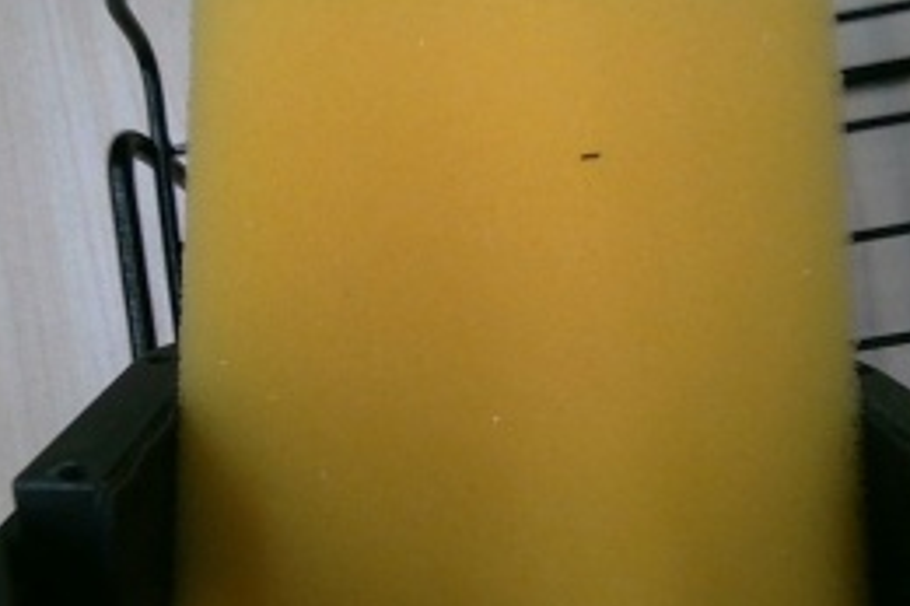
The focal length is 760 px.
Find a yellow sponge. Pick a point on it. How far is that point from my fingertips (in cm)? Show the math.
Where the fingertips would meet: pixel (478, 369), depth ≈ 11.2 cm
Yellow sponge: pixel (519, 534), depth ≈ 7.3 cm
Forward = object depth - fingertip depth = 7.3 - 11.2 = -3.9 cm
Right of the fingertips ≈ 0.1 cm
Down from the fingertips ≈ 1.3 cm
Distance = √(forward² + right² + down²) = √((-3.9)² + 0.1² + 1.3²) = 4.1 cm
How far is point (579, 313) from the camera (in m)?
0.073
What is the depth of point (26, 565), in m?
0.065
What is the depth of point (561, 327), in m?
0.073
